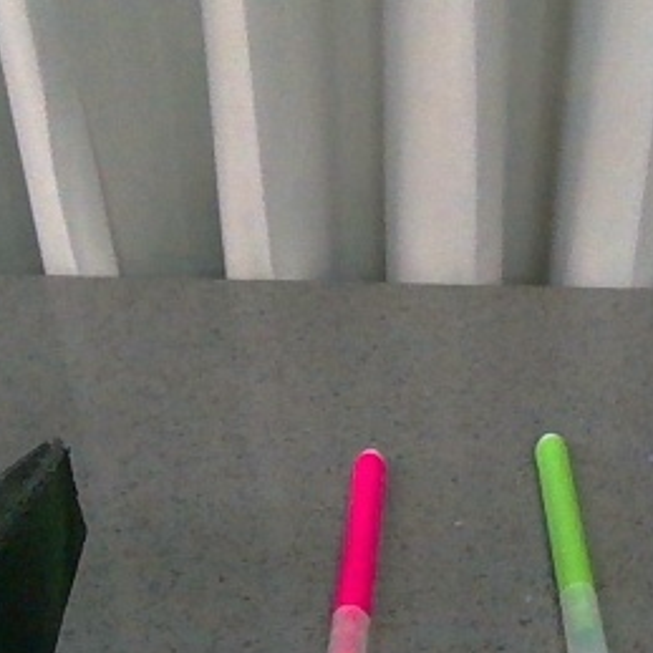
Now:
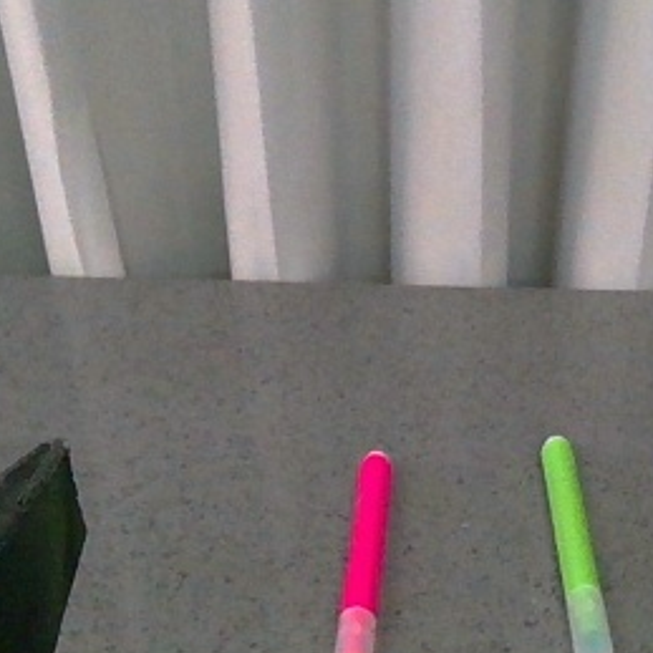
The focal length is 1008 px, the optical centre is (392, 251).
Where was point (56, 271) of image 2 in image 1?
[50, 270]
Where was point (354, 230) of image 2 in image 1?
[349, 229]
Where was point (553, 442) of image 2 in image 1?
[548, 440]
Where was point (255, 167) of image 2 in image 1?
[250, 166]
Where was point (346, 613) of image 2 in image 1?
[339, 612]
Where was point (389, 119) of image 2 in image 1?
[383, 118]
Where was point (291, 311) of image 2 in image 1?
[286, 310]
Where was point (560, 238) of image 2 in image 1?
[556, 235]
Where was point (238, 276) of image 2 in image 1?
[232, 274]
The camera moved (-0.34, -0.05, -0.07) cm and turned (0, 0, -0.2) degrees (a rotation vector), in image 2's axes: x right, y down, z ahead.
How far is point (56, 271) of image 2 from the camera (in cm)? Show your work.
In image 1: (50, 270)
Lens distortion: small
With the camera's turn undone = (50, 270) rotated by (0, 0, 0.2) degrees = (50, 269)
Disparity in x = 50 - 56 = -6 px, too small to triangulate
Depth by eye ≈ 68.4 cm
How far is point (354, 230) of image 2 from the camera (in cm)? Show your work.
In image 1: (349, 229)
Lens distortion: small
With the camera's turn undone = (349, 229) rotated by (0, 0, 0.2) degrees = (349, 229)
Disparity in x = 349 - 354 = -5 px, too small to triangulate
Depth by eye ≈ 69.4 cm
